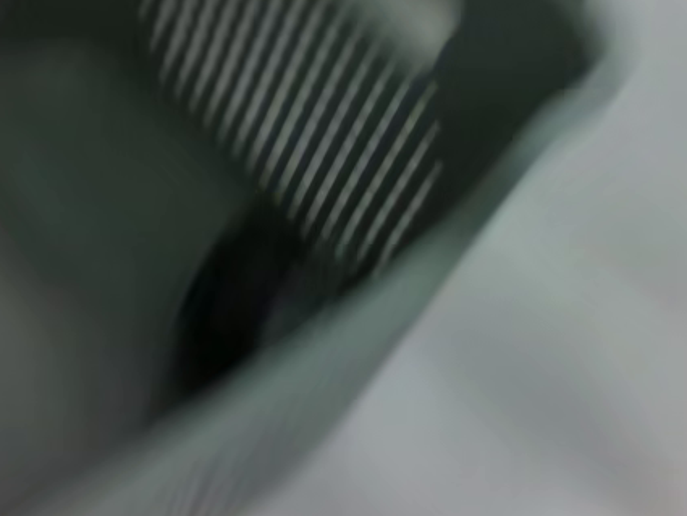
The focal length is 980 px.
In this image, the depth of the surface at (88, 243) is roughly 16.3 inches.
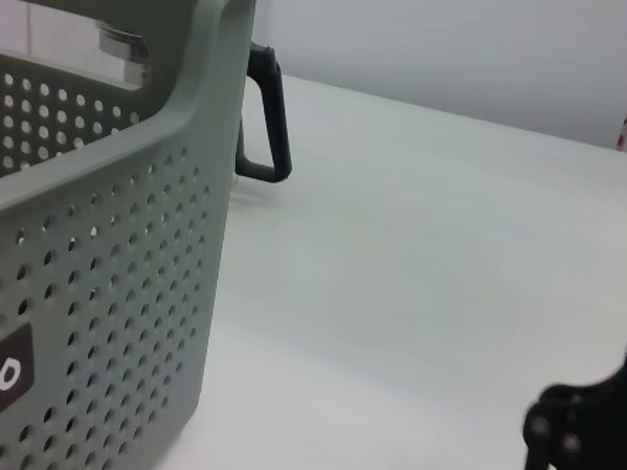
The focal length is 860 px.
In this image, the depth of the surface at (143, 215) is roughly 10.6 inches.
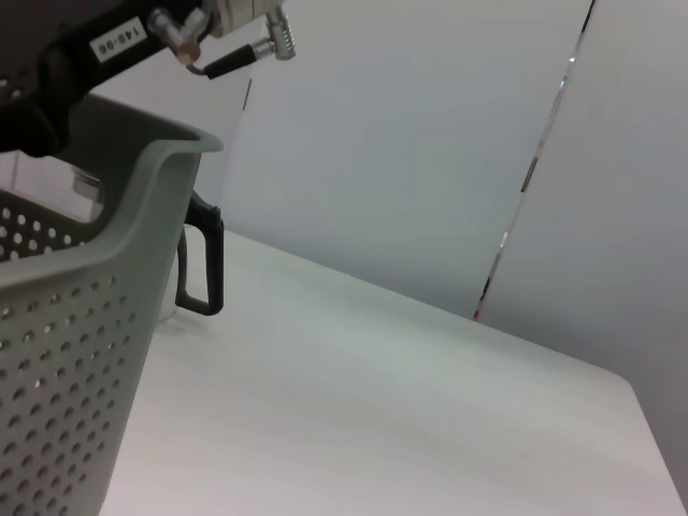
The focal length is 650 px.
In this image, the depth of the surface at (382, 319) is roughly 29.3 inches.
